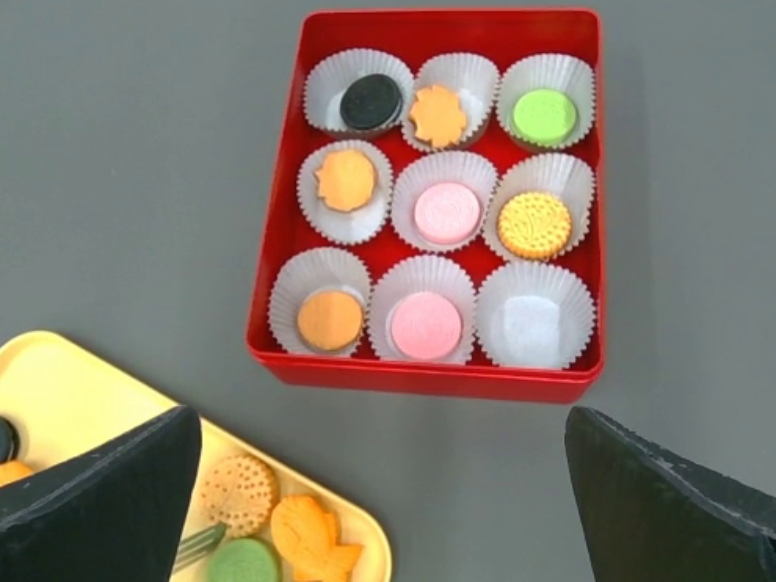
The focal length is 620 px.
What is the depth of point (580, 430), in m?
0.14
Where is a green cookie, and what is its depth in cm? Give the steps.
Position in the image: (240, 574)
Edge pixels: (206, 578), (279, 578)
Size in the image = 279 − 206 = 73 px
True size ≈ 4.4 cm
Depth = focal length × true size ÷ size in the image = 620 × 4.4 ÷ 73 = 37.4 cm
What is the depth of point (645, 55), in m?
0.45
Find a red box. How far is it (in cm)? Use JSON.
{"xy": [428, 380], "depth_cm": 35.9}
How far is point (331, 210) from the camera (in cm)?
42.8
